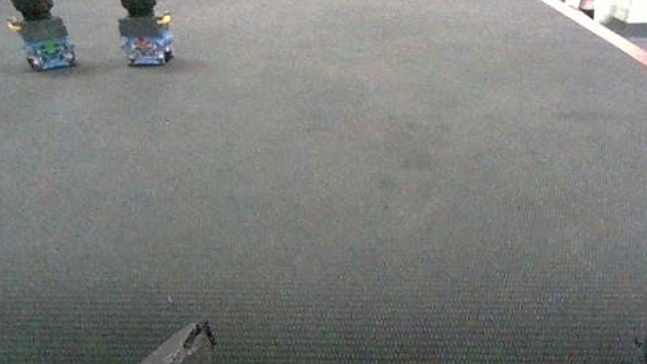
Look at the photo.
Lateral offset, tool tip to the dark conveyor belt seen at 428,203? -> 1.4 cm right
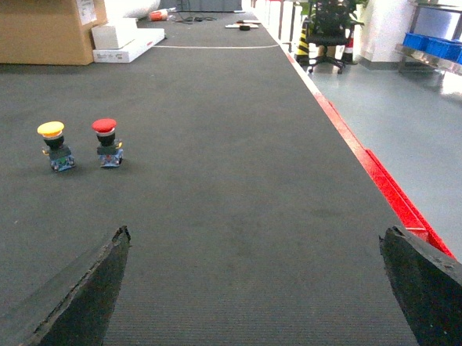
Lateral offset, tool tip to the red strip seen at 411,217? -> 25.0 cm right
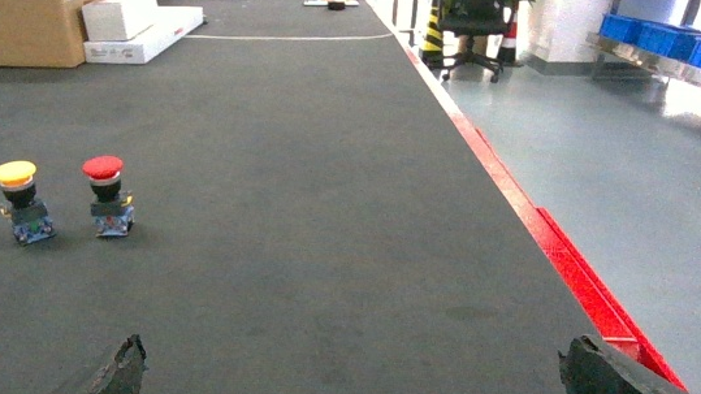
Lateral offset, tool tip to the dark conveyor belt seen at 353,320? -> 2.7 cm right
